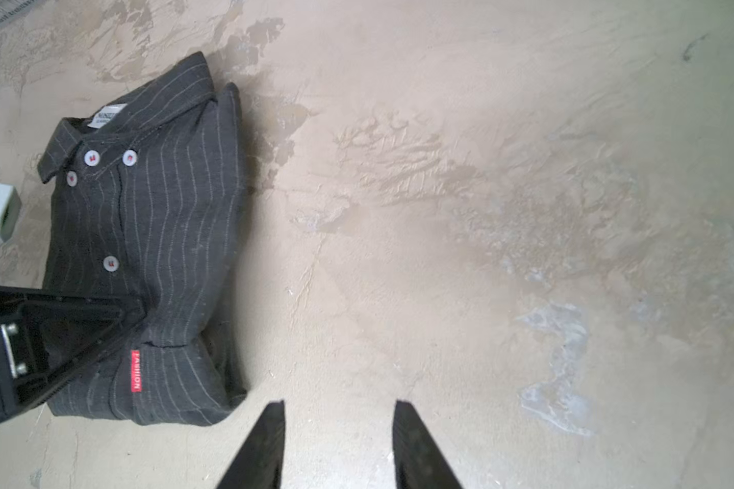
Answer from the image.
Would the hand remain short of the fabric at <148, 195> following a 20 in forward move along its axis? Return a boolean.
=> false
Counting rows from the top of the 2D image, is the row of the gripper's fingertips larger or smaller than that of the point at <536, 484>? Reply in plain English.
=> The row number is smaller for the gripper's fingertips.
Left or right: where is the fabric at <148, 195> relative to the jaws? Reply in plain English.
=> Left, no doubt.
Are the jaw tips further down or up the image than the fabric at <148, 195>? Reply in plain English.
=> The jaw tips are further down in the image.
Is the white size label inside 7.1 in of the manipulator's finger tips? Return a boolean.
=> false
